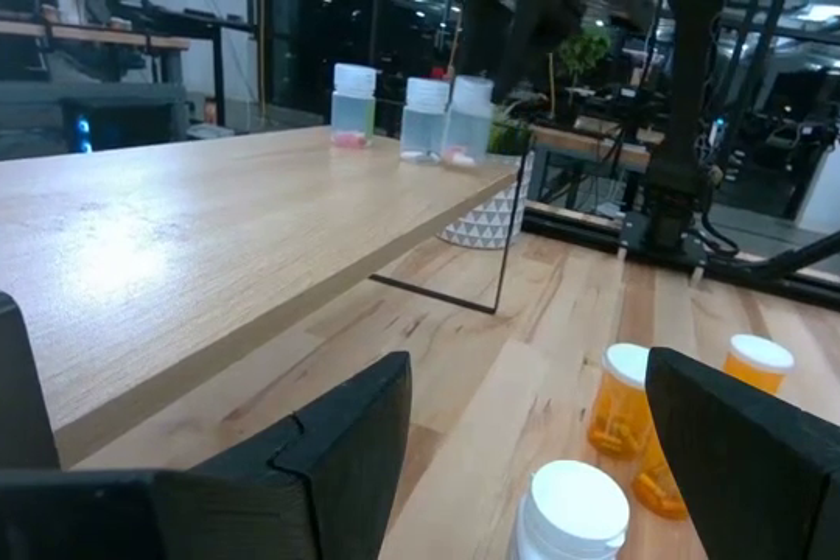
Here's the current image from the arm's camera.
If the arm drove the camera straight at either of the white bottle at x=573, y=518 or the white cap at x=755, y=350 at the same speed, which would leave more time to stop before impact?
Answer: the white cap
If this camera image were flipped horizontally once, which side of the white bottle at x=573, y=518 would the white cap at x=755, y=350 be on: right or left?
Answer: left
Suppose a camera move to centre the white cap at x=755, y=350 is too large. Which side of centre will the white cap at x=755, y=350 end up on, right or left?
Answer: left
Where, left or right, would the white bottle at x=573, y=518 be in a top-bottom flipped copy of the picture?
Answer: right
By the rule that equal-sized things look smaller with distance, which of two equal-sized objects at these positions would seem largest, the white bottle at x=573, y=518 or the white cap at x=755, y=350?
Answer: the white bottle
